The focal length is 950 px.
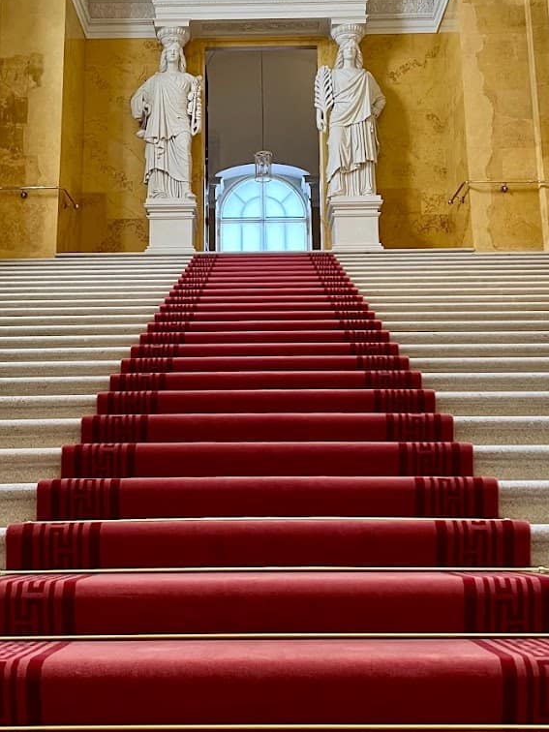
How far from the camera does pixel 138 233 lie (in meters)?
12.4

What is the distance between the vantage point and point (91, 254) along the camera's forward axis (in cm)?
1059

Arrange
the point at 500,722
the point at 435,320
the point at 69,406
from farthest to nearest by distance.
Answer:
the point at 435,320
the point at 69,406
the point at 500,722

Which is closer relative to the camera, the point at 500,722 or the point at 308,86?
the point at 500,722

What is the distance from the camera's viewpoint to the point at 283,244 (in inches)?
763

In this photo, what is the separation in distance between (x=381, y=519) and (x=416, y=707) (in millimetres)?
887

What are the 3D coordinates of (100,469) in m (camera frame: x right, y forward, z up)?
(-0.70, 3.86, -0.40)

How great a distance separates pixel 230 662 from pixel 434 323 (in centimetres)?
377

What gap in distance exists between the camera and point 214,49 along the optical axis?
12.6m

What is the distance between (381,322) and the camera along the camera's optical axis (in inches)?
240

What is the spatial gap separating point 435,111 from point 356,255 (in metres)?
4.07

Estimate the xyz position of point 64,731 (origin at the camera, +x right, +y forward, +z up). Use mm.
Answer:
(-528, 2502, -909)

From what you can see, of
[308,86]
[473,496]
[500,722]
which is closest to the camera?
[500,722]

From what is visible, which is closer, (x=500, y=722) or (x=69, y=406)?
(x=500, y=722)

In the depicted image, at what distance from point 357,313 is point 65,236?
19.9ft

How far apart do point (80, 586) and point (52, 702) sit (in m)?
0.44

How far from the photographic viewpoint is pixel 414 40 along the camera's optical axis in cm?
1256

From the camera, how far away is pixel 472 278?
7766mm

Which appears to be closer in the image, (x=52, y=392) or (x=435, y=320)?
(x=52, y=392)

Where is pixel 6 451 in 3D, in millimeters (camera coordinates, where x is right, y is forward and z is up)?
(-1075, 3854, -336)

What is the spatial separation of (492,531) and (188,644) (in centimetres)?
110

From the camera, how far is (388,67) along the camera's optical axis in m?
12.6

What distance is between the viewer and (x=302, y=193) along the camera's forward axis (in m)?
19.6
